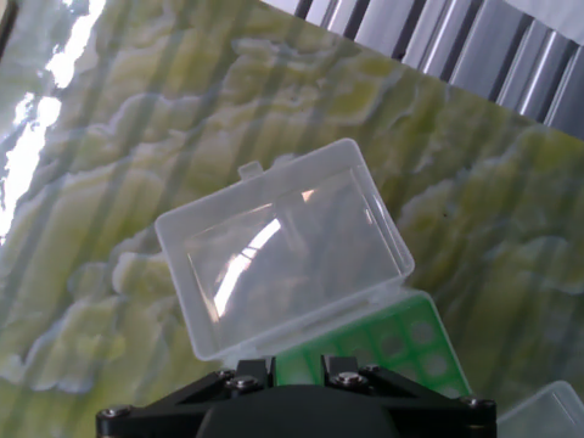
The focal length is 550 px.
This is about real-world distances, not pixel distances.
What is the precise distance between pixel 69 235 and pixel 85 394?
0.389 ft

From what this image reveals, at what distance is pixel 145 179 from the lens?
414 millimetres

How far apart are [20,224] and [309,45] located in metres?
0.253

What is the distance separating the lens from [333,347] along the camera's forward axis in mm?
277

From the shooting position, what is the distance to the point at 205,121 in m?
0.413

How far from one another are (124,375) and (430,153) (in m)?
0.281

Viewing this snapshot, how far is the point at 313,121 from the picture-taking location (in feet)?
1.352

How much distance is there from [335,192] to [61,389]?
25.0cm

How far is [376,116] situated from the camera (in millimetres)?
411

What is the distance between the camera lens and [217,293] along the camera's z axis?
411mm

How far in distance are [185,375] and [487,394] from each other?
226 millimetres

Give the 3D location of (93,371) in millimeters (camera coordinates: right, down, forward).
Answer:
(-147, 113, 414)

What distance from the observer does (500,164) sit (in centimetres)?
41.0

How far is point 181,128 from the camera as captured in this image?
41.3cm

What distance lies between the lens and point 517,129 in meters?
0.410

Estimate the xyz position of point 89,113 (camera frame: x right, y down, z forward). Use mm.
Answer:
(-151, -78, 414)

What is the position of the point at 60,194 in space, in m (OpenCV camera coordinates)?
(-0.172, -0.019, 0.414)

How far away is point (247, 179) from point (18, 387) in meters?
0.228
